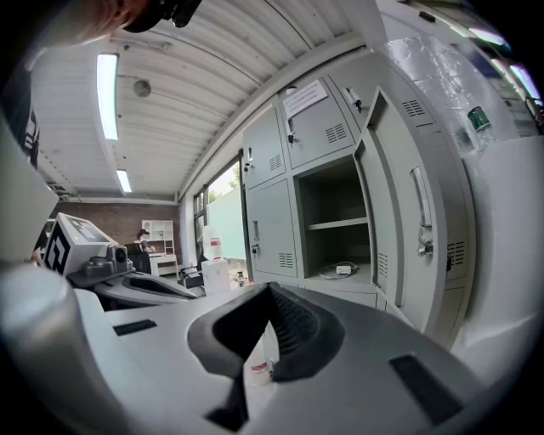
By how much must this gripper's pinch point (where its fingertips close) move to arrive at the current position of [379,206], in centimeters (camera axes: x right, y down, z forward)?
(28.6, -8.3, 17.0)

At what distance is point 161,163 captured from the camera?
219.9 centimetres

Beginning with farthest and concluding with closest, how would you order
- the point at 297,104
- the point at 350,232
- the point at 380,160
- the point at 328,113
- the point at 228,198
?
the point at 228,198 → the point at 350,232 → the point at 297,104 → the point at 328,113 → the point at 380,160

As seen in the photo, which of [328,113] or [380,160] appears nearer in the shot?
[380,160]

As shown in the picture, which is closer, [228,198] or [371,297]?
[371,297]

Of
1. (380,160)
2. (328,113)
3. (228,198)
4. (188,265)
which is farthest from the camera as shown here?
(188,265)

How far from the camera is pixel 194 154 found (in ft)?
7.439

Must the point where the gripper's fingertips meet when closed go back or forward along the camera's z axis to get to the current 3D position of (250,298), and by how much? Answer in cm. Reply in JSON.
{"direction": "back", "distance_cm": 2.6}

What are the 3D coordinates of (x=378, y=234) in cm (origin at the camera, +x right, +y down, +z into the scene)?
(29.9, 4.4, 30.0)

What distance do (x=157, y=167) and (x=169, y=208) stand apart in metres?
1.592

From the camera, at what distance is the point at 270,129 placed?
60.2cm

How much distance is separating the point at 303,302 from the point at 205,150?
281.8 cm

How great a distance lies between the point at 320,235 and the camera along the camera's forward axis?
0.649 metres

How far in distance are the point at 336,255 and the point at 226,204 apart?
2.039m

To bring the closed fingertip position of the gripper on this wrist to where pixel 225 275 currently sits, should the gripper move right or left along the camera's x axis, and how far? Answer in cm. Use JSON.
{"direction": "left", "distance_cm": 59.9}

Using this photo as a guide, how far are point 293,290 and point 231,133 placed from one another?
87.45 inches

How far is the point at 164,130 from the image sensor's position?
147.0cm

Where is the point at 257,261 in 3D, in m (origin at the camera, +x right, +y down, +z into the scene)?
(-0.074, 0.222, 0.643)

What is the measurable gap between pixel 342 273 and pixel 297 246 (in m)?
0.219

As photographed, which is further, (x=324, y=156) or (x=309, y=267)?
(x=309, y=267)

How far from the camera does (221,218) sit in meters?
2.410

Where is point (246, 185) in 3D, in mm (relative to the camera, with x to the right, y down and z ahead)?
(-151, -189, 721)

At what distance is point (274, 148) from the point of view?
0.584 metres

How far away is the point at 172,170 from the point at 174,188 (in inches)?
41.14

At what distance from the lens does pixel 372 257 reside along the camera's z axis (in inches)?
12.33

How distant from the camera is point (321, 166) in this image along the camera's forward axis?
17.45 inches

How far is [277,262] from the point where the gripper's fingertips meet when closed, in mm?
478
